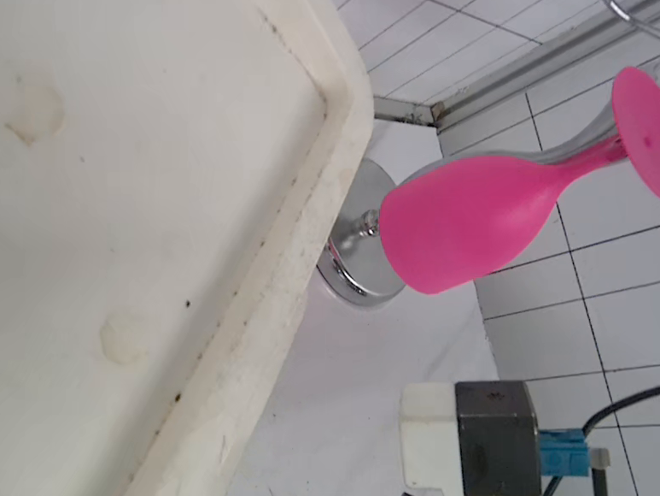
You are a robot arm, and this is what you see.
Let me check the distance from the point at (99, 370) to the point at (287, 204).
Options: 5.3 inches | 3.2 inches
-> 3.2 inches
Let me check the distance from the point at (600, 282) to the point at (41, 180).
Options: 27.5 inches | 46.4 inches
-> 27.5 inches
Let me check the distance from the point at (71, 324) to the point at (464, 72).
Options: 48.9 inches | 26.3 inches | 14.2 inches
-> 26.3 inches
Camera distance of the point at (600, 282)?
Options: 13.8 inches | 6.7 inches | 28.3 inches | 58.3 inches
-> 28.3 inches
Check: the point at (464, 72) nearer than 17 inches to camera?
Options: No | Yes
-> No
